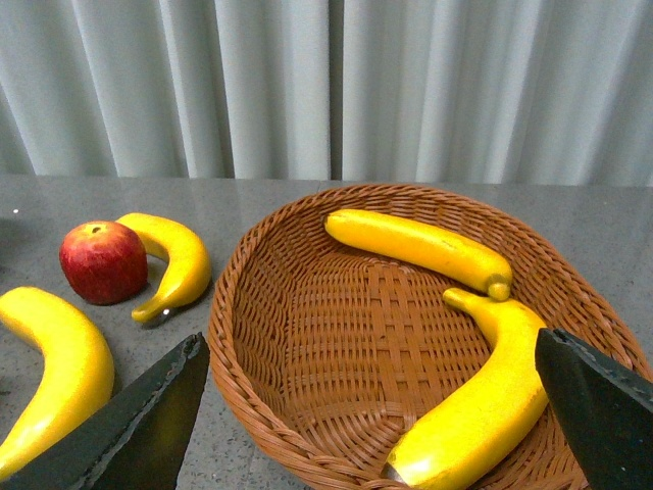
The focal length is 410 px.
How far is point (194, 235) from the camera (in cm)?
41.2
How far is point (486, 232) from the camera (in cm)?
37.9
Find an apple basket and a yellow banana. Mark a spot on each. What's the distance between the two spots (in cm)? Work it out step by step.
Apple basket: at (337, 341), depth ≈ 30.7 cm
Yellow banana: at (432, 247), depth ≈ 36.2 cm
Gap in the image plane ≈ 11.2 cm
Depth gap = 36.2 − 30.7 = 5.5 cm
Total distance = √(gap in the image plane² + depth gap²) = √(11.2² + 5.5²) = 12.5 cm
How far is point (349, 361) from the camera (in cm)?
28.9
